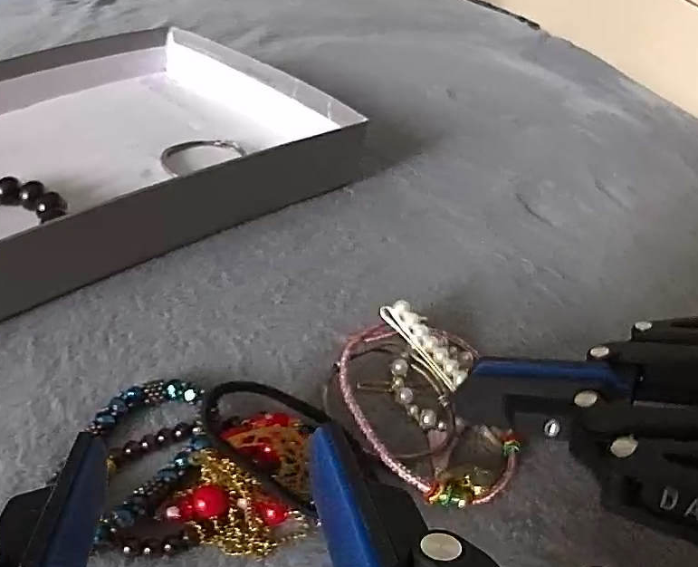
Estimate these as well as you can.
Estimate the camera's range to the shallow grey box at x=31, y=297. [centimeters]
Its depth is about 17.9 cm.
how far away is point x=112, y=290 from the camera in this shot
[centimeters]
The depth is 20.2 cm.
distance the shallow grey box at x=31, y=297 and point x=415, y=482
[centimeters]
The distance is about 14.9 cm.
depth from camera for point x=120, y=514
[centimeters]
Its depth is about 13.0 cm.
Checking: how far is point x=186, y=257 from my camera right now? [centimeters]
It's about 22.6 cm away.
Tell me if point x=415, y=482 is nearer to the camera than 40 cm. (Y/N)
Y
